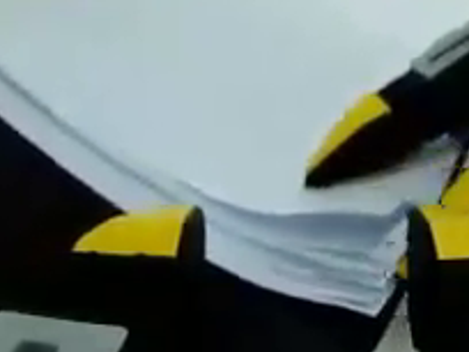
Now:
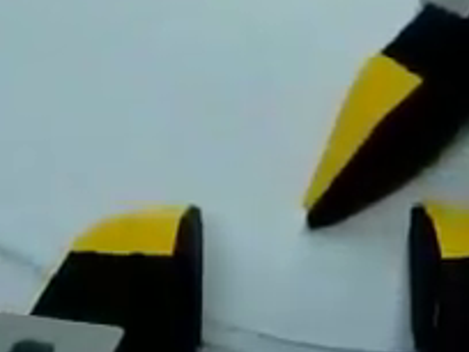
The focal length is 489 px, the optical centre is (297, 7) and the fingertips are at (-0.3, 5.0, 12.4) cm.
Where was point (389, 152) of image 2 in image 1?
[363, 151]
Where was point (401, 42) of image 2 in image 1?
[388, 89]
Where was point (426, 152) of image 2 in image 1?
[393, 156]
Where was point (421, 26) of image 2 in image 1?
[403, 80]
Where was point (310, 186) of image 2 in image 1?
[310, 162]
